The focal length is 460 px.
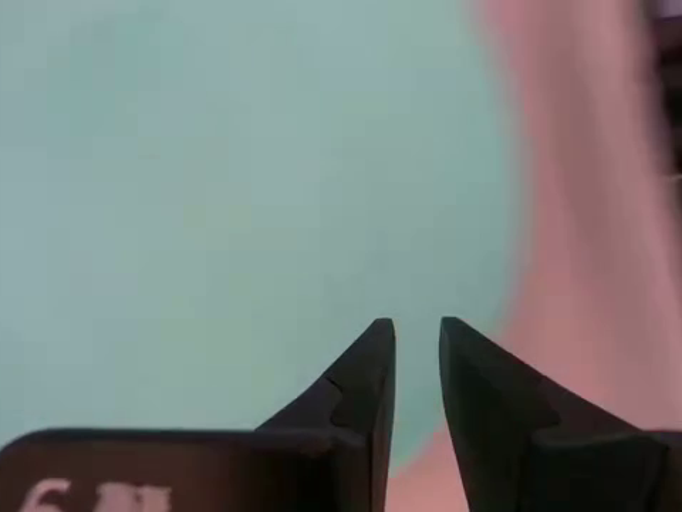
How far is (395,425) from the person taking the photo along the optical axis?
0.188m

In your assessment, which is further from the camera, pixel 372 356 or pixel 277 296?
pixel 277 296

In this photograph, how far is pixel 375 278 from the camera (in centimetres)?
19.3

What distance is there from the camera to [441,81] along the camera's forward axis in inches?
7.49

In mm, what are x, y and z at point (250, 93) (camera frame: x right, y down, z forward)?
(-38, -69, 199)

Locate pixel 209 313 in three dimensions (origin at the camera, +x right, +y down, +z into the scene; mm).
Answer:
(-56, 25, 200)

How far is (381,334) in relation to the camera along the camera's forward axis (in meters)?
0.094

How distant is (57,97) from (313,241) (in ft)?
0.428

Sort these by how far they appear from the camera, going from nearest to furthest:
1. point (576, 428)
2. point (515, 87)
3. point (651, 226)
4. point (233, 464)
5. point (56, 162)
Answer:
1. point (233, 464)
2. point (576, 428)
3. point (651, 226)
4. point (515, 87)
5. point (56, 162)

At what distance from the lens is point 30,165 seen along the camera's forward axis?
0.210 m

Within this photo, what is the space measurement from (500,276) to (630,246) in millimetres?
49

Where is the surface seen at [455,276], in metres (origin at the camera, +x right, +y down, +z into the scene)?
(0.048, 0.009, 0.189)

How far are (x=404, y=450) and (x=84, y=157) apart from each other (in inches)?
7.32

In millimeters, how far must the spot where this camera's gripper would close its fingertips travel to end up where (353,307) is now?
85

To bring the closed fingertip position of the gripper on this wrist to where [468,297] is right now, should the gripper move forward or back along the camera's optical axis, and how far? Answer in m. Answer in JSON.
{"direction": "forward", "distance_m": 0.079}

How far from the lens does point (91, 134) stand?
207mm

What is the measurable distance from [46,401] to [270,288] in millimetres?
112

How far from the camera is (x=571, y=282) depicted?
0.182 m

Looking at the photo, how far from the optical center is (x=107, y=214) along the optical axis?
0.674 ft

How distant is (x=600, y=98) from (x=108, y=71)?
20.5 cm

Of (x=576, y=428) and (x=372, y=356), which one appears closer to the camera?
(x=576, y=428)

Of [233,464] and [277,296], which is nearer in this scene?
[233,464]

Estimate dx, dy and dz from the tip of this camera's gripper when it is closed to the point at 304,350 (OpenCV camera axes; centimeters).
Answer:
(-3.2, 1.9, 8.6)

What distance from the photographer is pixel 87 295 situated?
0.680ft

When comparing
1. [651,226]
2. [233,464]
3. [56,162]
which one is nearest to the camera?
[233,464]

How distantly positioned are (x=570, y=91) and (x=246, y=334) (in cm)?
16.6

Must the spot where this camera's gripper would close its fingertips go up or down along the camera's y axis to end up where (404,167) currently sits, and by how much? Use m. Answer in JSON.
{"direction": "up", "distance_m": 0.058}
